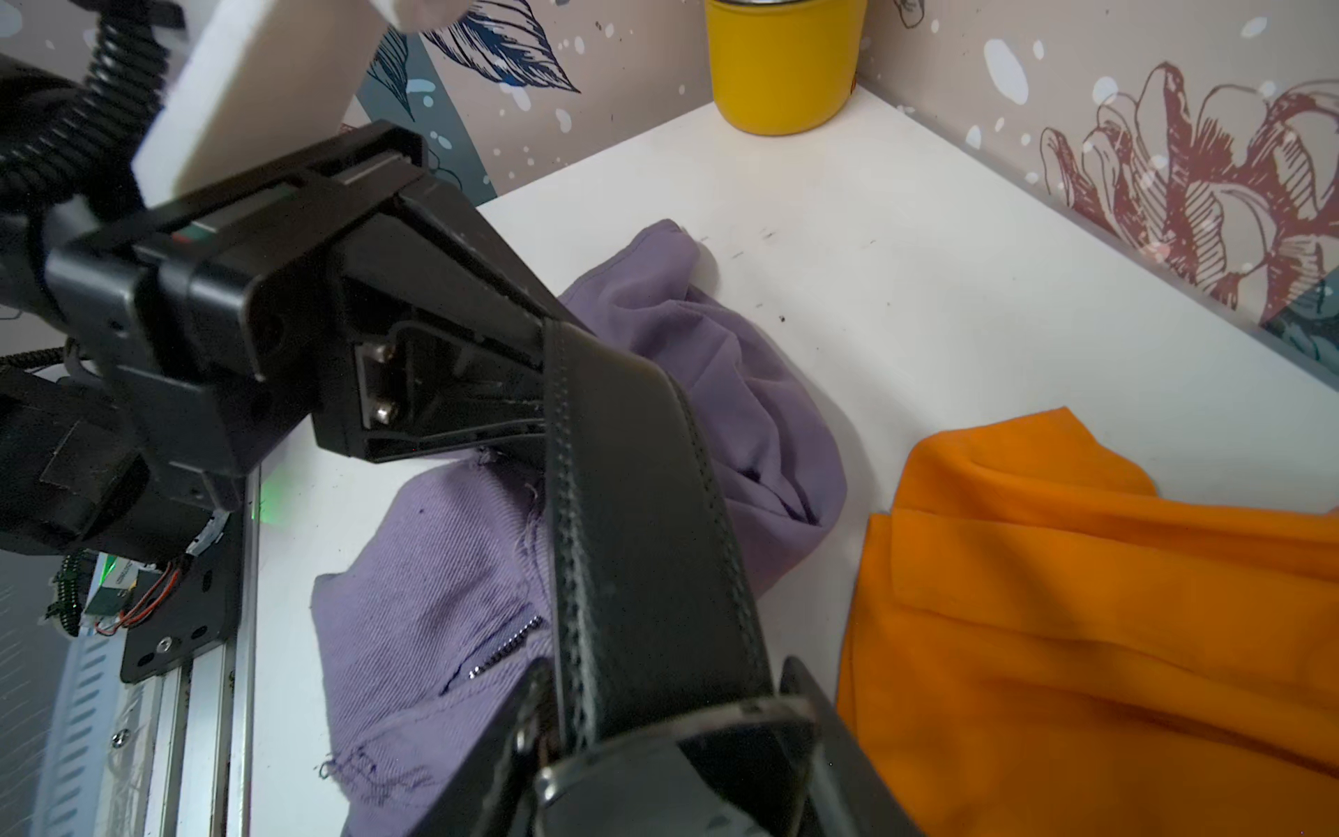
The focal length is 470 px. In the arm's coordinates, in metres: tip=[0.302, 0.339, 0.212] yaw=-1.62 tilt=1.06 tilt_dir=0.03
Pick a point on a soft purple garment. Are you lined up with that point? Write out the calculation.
Soft purple garment: at (443, 585)
Going straight down, the gripper lands at: (716, 724)
Offset right in the picture ≈ -0.086 m
Offset up in the picture ≈ 0.033 m
Picture right, in the arm's axes = (cos(yaw), sin(yaw)) = (cos(-1.62), sin(-1.62)) = (-0.049, -0.999)
Picture up, in the arm's axes = (-sin(yaw), cos(yaw)) = (0.999, -0.049)
Move = offset right * picture right + offset up * picture up = -0.086 * (-0.049, -0.999) + 0.033 * (0.999, -0.049) = (0.037, 0.084) m
Target = tip + move = (0.302, 0.339) + (0.037, 0.084) = (0.339, 0.423) m
Distance to move = sqrt(0.037^2 + 0.084^2) = 0.092 m
Lined up (within 0.02 m)? 0.092 >= 0.02, so no
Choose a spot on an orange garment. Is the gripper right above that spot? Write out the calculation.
Orange garment: at (1090, 652)
Going straight down, the gripper lands at: (716, 724)
Offset right in the picture ≈ 0.178 m
Offset up in the picture ≈ 0.027 m
Picture right, in the arm's axes = (cos(yaw), sin(yaw)) = (cos(-1.62), sin(-1.62)) = (-0.049, -0.999)
Picture up, in the arm's axes = (-sin(yaw), cos(yaw)) = (0.999, -0.049)
Move = offset right * picture right + offset up * picture up = 0.178 * (-0.049, -0.999) + 0.027 * (0.999, -0.049) = (0.018, -0.179) m
Target = tip + move = (0.302, 0.339) + (0.018, -0.179) = (0.320, 0.160) m
Distance to move = sqrt(0.018^2 + (-0.179)^2) = 0.180 m
Lined up (within 0.02 m)? 0.180 >= 0.02, so no
